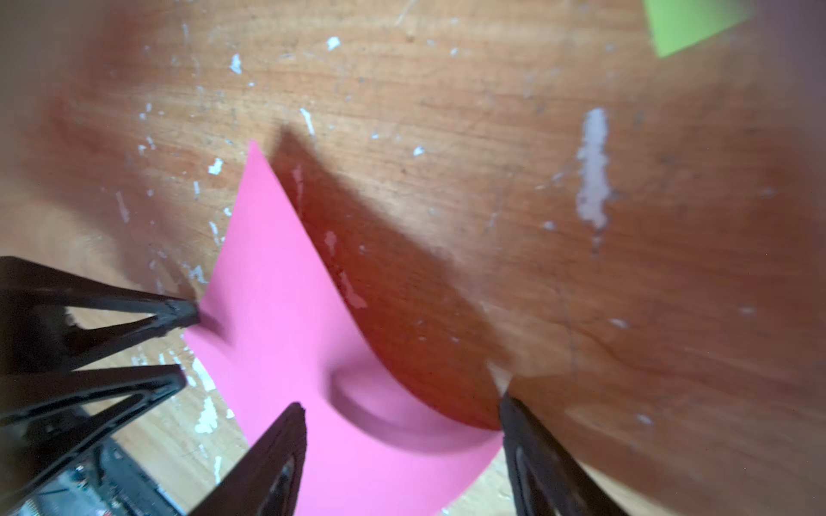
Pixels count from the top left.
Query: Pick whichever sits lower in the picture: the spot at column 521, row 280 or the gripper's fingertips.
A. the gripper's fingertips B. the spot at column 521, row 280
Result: A
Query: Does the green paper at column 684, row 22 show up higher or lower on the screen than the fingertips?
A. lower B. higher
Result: B
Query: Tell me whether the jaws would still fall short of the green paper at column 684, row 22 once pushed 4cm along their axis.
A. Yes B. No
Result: B
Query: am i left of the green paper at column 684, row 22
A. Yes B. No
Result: A
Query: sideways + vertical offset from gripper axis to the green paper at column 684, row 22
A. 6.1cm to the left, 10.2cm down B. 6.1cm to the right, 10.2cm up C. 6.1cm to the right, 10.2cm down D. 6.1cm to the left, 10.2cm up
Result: B
